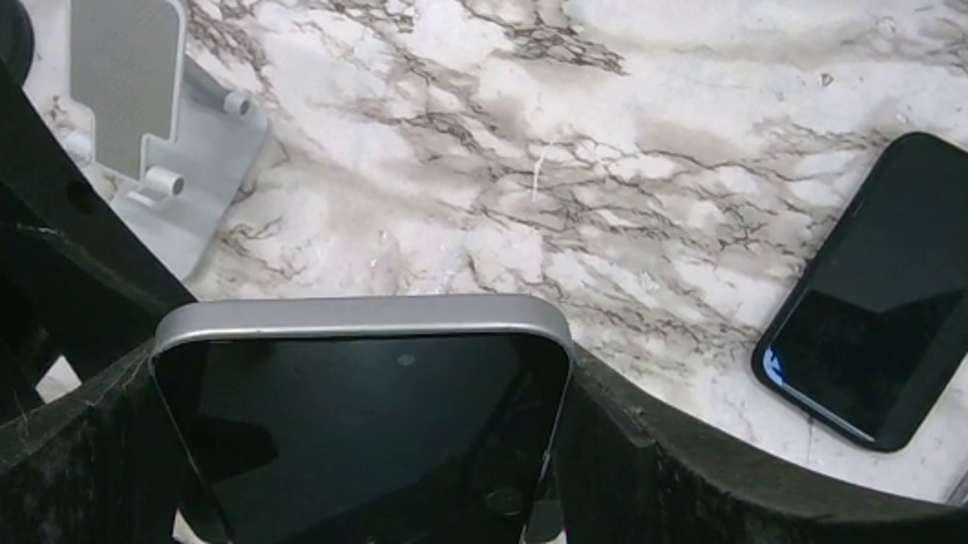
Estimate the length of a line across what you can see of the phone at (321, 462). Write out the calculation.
Physical size: about 6.9 cm
Edges: (195, 466), (549, 455)
Apparent size = sqrt((549 - 195)^2 + (466 - 455)^2) = 354 px
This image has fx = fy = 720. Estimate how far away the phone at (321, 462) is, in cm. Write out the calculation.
Depth = focal length * physical size / apparent size = 720 * 6.9 / 354 = 14.0 cm
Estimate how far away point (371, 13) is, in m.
0.42
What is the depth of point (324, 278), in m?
0.39
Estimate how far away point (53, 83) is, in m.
0.45
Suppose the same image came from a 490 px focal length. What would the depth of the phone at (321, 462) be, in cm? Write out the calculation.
Depth = focal length * physical size / apparent size = 490 * 6.9 / 354 = 9.6 cm
